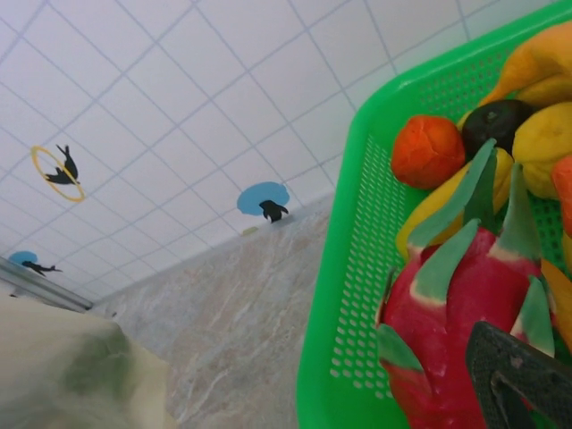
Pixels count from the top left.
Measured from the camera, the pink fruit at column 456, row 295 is 18.6 cm away.
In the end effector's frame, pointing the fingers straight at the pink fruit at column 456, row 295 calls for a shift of 8.6 cm right and 4.7 cm down.
